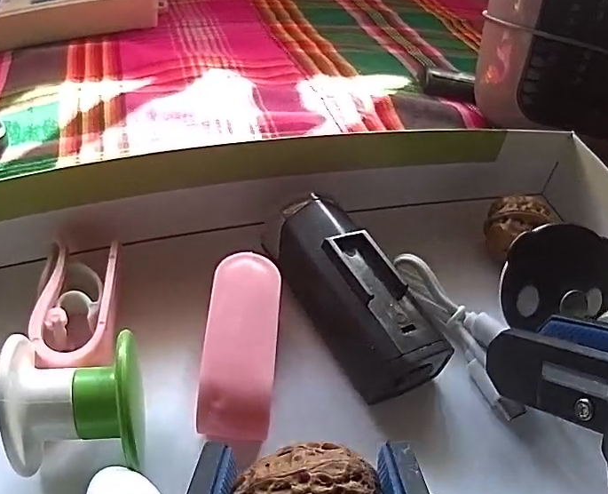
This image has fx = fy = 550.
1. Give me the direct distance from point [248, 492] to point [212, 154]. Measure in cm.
About 10.2 cm
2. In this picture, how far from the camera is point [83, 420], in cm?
About 10.7 cm
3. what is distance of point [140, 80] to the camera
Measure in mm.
About 263 mm
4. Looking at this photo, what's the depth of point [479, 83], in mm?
About 259 mm
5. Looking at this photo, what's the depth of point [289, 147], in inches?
About 6.8 in
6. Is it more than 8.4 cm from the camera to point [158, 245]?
Yes
